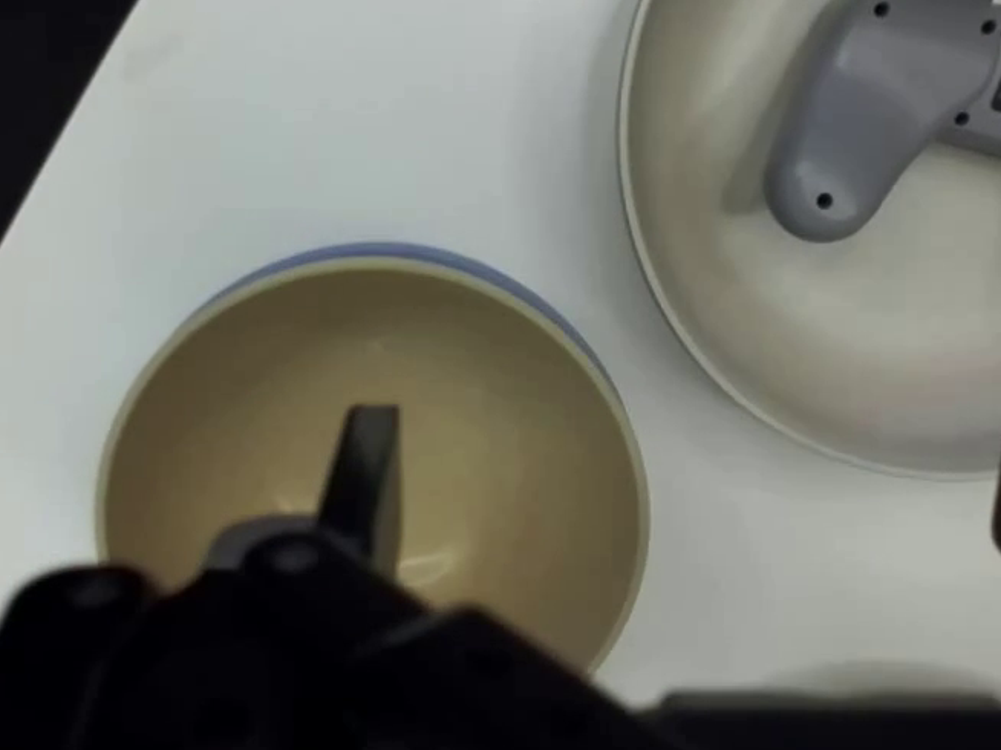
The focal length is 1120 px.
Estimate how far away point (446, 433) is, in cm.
36.8
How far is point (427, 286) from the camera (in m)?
0.32
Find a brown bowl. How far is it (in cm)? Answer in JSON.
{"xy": [505, 427], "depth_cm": 36.0}
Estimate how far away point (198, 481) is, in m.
0.34
